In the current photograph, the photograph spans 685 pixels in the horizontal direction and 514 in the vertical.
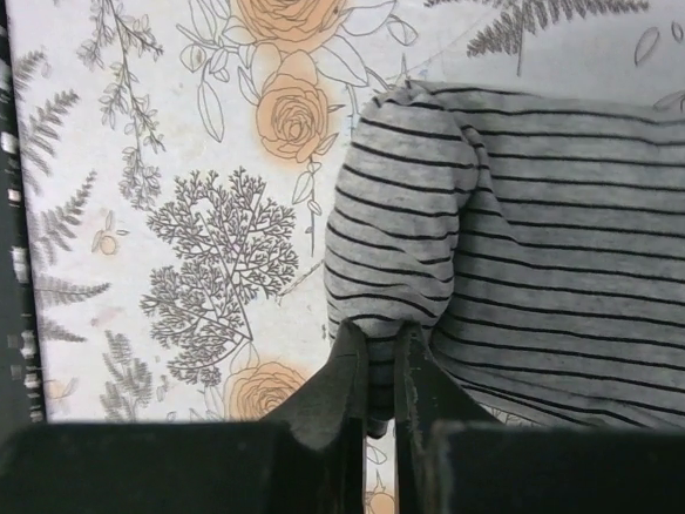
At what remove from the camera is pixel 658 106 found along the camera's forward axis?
134 mm

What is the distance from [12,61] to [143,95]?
0.059 m

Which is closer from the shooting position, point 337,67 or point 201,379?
point 337,67

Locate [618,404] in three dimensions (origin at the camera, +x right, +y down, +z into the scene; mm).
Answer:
(81, 43, 140)

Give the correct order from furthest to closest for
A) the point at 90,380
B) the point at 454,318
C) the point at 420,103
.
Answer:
the point at 90,380 → the point at 454,318 → the point at 420,103

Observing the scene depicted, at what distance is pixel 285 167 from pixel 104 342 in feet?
0.351

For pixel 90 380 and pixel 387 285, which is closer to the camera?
pixel 387 285

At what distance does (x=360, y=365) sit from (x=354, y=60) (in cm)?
10.1

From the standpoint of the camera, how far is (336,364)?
107 millimetres

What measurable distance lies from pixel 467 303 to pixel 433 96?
0.062 meters

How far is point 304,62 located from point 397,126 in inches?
2.10

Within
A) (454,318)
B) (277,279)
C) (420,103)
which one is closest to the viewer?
(420,103)

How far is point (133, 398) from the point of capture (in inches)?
8.35

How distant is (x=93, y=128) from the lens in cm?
19.6

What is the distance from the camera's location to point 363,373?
0.339 feet

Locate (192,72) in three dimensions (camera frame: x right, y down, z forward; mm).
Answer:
(-51, -63, 179)

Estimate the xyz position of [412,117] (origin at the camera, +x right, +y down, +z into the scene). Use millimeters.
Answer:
(18, -36, 130)

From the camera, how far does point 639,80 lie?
0.135 m

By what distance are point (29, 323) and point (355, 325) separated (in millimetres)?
161

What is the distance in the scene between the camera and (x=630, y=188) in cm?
13.3

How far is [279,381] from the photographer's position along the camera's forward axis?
0.618 ft

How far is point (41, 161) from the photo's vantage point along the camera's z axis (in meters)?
0.207

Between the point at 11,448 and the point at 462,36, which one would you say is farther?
the point at 462,36
